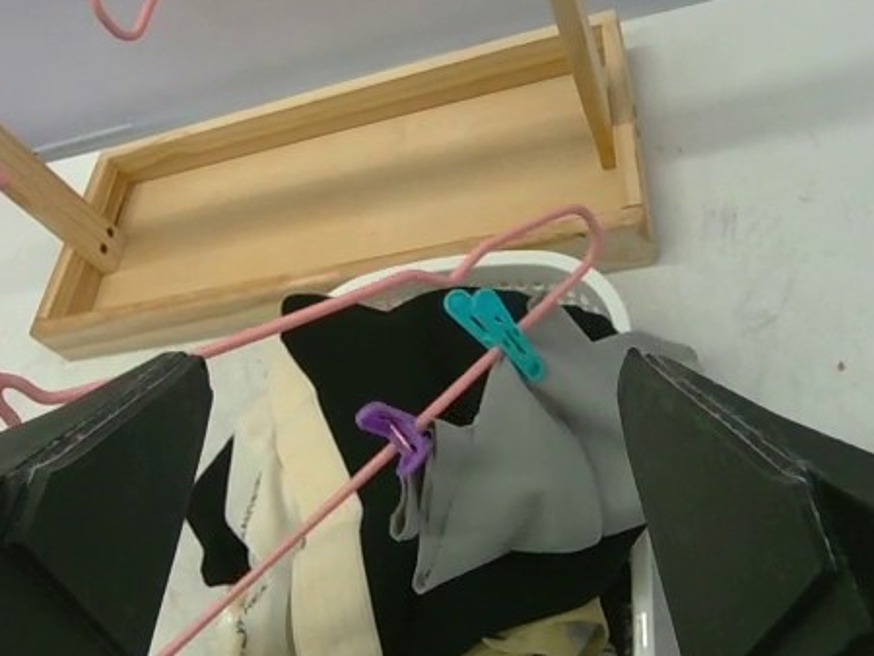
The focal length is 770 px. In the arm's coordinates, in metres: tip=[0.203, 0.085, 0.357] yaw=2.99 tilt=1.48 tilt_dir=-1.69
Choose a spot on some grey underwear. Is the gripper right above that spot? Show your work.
Grey underwear: at (525, 462)
Going straight down, the gripper lands at: (624, 614)
Error right in the picture ≈ -0.024 m
Error up in the picture ≈ 0.053 m
Picture right, in the arm's axes = (cos(yaw), sin(yaw)) = (cos(2.99), sin(2.99)) = (-0.989, 0.151)
Picture up, in the arm's axes = (-sin(yaw), cos(yaw)) = (-0.151, -0.989)
Move = error right × picture right + error up × picture up = -0.024 × (-0.989, 0.151) + 0.053 × (-0.151, -0.989) = (0.016, -0.056) m
Goal = tip + move = (0.203, 0.085) + (0.016, -0.056) = (0.219, 0.029) m
Distance to move = √(0.016² + (-0.056)²) = 0.058 m
Lined up (within 0.02 m)? 0.058 ≥ 0.02, so no
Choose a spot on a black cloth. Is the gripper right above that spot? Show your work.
Black cloth: at (360, 363)
Going straight down, the gripper lands at: (624, 614)
Error right in the picture ≈ -0.124 m
Error up in the picture ≈ 0.138 m
Picture right, in the arm's axes = (cos(yaw), sin(yaw)) = (cos(2.99), sin(2.99)) = (-0.989, 0.151)
Picture up, in the arm's axes = (-sin(yaw), cos(yaw)) = (-0.151, -0.989)
Move = error right × picture right + error up × picture up = -0.124 × (-0.989, 0.151) + 0.138 × (-0.151, -0.989) = (0.102, -0.155) m
Goal = tip + move = (0.203, 0.085) + (0.102, -0.155) = (0.305, -0.070) m
Distance to move = √(0.102² + (-0.155)²) = 0.186 m
Lined up (within 0.02 m)? 0.186 ≥ 0.02, so no
